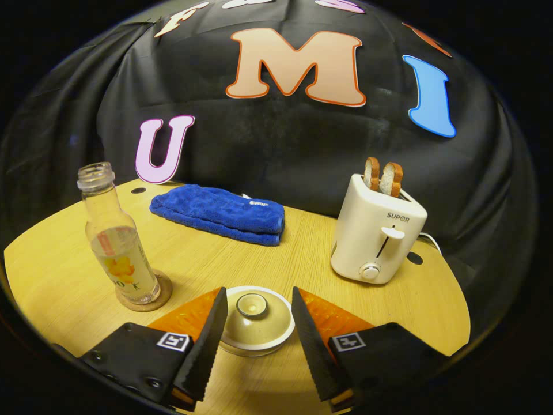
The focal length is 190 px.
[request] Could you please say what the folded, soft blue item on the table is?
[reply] A folded towel
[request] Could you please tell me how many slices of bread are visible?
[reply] There are two slices of bread visible.
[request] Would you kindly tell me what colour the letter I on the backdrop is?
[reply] The letter I is blue.
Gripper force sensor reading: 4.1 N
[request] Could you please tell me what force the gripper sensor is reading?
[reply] The gripper force sensor is reading 4.1 N.
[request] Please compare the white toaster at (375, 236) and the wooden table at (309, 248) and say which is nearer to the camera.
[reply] the white toaster
